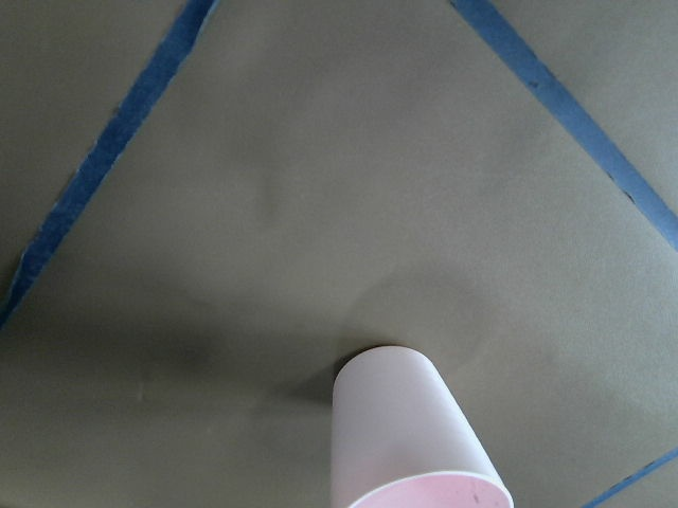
[INFO] far object the spot at pixel (593, 54) vs the spot at pixel (599, 231): The spot at pixel (599, 231)
[INFO] distance from camera to the spot at pixel (657, 375): 29cm
[INFO] distance the spot at pixel (56, 354) to the spot at pixel (599, 231): 27cm
[INFO] sensor-to-spot at pixel (417, 56) distance: 18cm
[INFO] the spot at pixel (84, 301) distance to camera: 22cm
[INFO] the spot at pixel (84, 301) / the spot at pixel (548, 93) distance: 22cm
[INFO] nearer to lens (the spot at pixel (548, 93) / the spot at pixel (56, 354)): The spot at pixel (548, 93)
